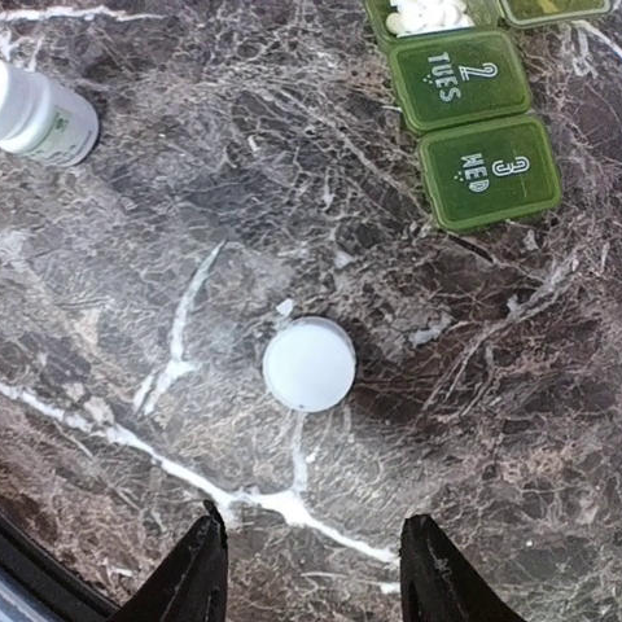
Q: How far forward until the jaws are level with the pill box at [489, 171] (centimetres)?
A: 5.6 cm
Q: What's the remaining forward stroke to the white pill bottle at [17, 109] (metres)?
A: 0.060 m
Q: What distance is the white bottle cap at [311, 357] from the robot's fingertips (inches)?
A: 2.3 in
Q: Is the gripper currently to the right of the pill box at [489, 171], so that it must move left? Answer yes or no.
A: No
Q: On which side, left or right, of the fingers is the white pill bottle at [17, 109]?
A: Left
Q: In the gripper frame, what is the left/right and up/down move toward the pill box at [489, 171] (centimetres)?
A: Right by 4.9 cm, up by 7.4 cm
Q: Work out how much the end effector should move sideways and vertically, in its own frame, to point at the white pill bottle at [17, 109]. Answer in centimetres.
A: Left by 9.1 cm, up by 9.7 cm
